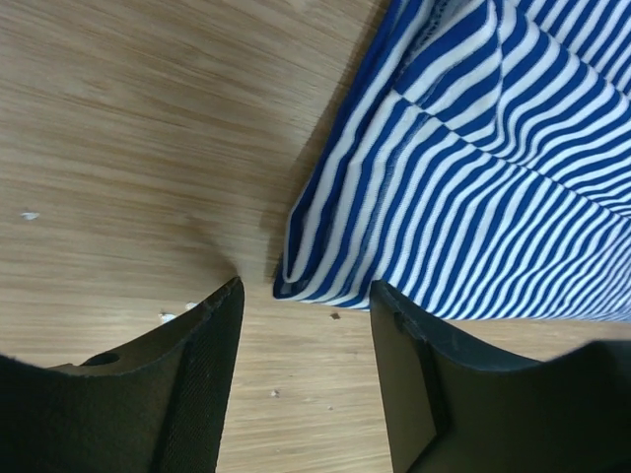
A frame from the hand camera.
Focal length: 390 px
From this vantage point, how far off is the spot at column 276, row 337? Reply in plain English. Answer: Relative to the camera, the spot at column 276, row 337 sits at a depth of 0.176 m.
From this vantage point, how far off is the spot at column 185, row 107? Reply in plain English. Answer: Relative to the camera, the spot at column 185, row 107 sits at a depth of 0.109 m.
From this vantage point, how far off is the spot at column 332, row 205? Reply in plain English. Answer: Relative to the camera, the spot at column 332, row 205 sits at a depth of 0.136 m.
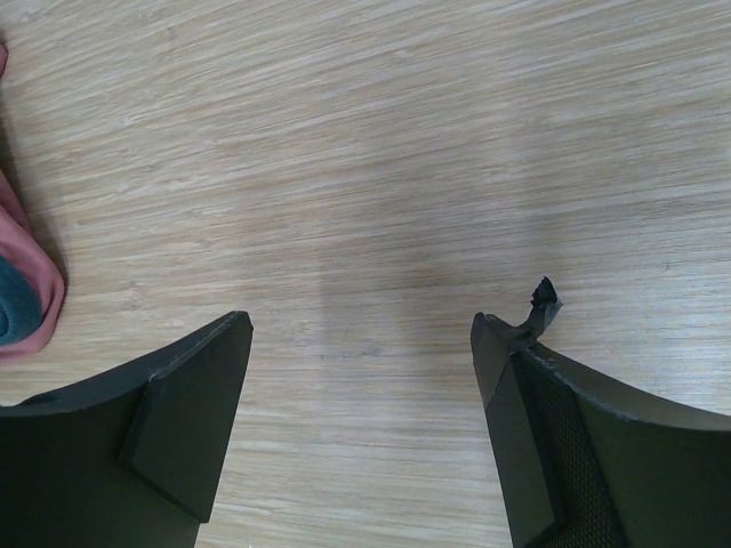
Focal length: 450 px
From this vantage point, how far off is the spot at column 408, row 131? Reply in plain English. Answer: Relative to the camera, the spot at column 408, row 131 sits at a depth of 0.187 m.
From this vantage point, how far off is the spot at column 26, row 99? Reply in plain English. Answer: Relative to the camera, the spot at column 26, row 99 sits at a depth of 0.272 m.
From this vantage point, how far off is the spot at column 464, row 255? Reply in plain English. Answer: Relative to the camera, the spot at column 464, row 255 sits at a depth of 0.180 m.
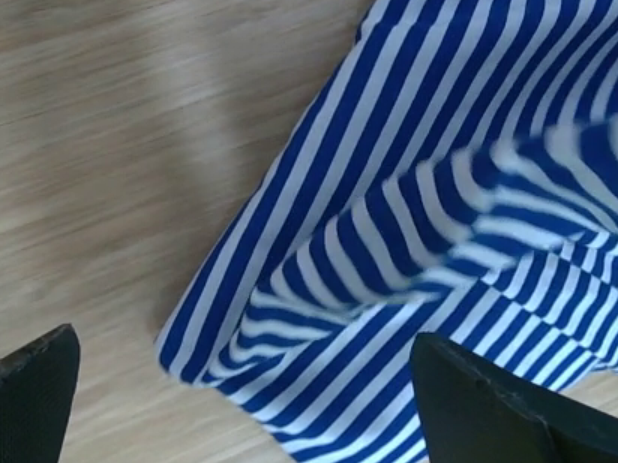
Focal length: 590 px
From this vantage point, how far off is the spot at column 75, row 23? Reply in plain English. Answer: Relative to the camera, the spot at column 75, row 23 sits at a depth of 0.158 m.
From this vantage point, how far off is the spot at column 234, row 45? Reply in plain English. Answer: Relative to the camera, the spot at column 234, row 45 sits at a depth of 0.175 m.
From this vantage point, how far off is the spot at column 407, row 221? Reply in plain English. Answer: Relative to the camera, the spot at column 407, row 221 sits at a depth of 0.138 m.
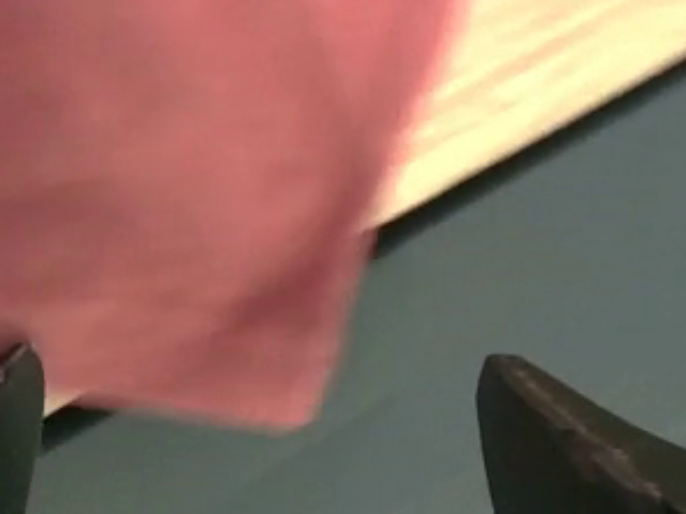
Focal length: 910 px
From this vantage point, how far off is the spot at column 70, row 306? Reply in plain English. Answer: Relative to the camera, the spot at column 70, row 306 sits at a depth of 0.159 m.
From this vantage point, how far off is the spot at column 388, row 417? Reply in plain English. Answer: Relative to the camera, the spot at column 388, row 417 sits at a depth of 0.197 m.
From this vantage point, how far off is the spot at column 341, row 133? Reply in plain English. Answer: Relative to the camera, the spot at column 341, row 133 sits at a depth of 0.166 m.
